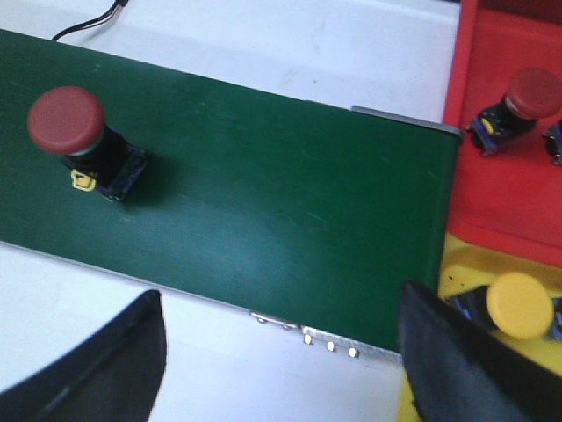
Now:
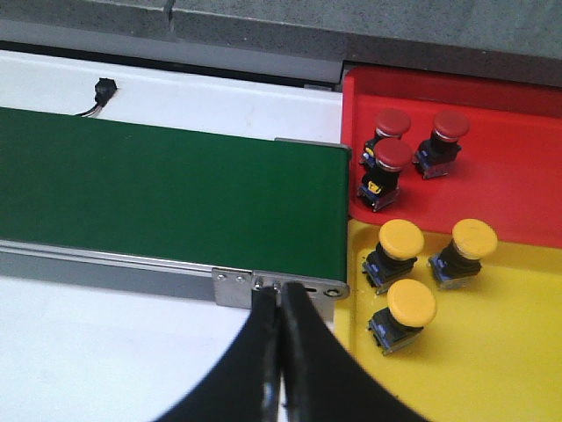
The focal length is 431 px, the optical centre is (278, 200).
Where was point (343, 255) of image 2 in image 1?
hidden
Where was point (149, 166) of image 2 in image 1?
[175, 143]
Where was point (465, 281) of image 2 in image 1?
out of view
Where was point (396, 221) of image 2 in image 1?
[517, 277]
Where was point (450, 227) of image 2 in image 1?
out of view
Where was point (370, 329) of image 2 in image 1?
hidden
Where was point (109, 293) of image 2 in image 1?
[129, 288]
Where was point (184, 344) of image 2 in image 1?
[214, 365]
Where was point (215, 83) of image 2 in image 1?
out of view
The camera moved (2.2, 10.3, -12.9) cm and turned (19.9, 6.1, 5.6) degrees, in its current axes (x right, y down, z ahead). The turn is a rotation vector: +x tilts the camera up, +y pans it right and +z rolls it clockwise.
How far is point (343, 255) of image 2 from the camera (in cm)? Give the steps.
In image 1: hidden, so can't triangulate
Estimated depth ≈ 36.6 cm
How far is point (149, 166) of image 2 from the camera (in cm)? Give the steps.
In image 1: (175, 143)
Lens distortion: small
With the camera's turn undone = (175, 143) rotated by (-19.9, -6.1, -5.6) degrees = (124, 308)
Disparity in y = 308 - 166 = 142 px
Pixels from centre = 308 - 200 = 108 px
Depth = (focal length * move down - pixels from centre * move ahead) / disparity = (431 * 10.3 - 108 * (-12.9)) / 142 = (4439.3 - (-1393.2)) / 142 = 5832.5 / 142 = 41.1 cm
